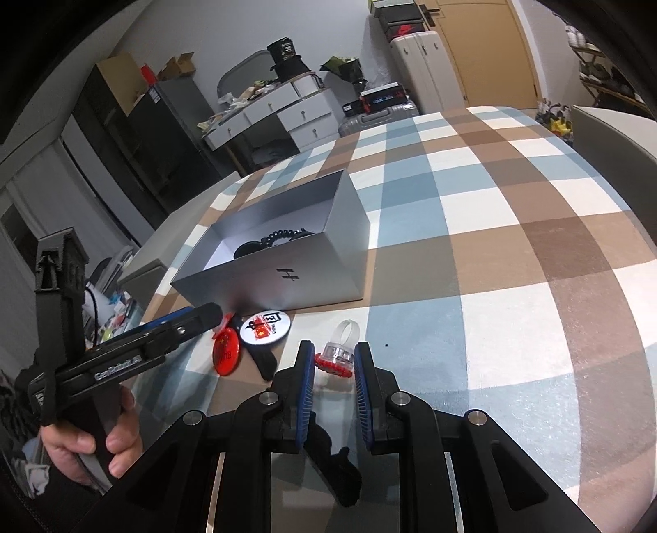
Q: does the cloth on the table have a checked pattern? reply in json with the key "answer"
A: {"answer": "yes"}
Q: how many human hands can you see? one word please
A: one
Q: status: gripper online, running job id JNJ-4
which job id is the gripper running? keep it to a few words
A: job JNJ-4
Q: Need to know if the spot at <209, 224> is further from the camera than the grey box at <288, 279>. Yes or no?
A: yes
Q: Can you tell how far the red badge at <227, 353> is from the camera, in centimetres?
A: 19.4 cm
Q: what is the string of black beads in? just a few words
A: in the open grey box
